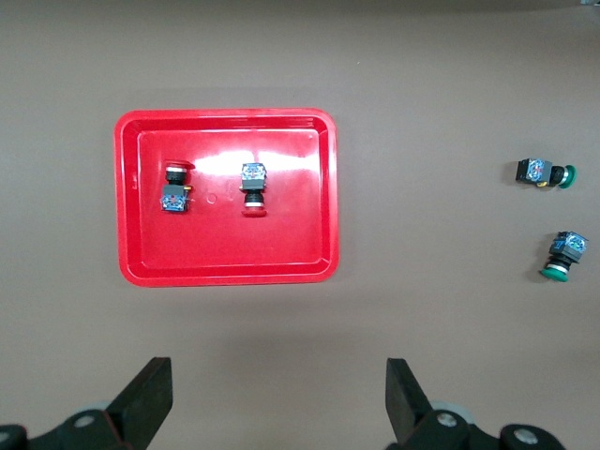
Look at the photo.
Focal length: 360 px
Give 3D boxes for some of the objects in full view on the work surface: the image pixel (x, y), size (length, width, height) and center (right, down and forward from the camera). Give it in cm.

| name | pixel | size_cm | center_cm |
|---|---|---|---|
| red tray | [211, 243] | [32.6, 26.0, 3.1] | [-10.8, -4.1, 55.8] |

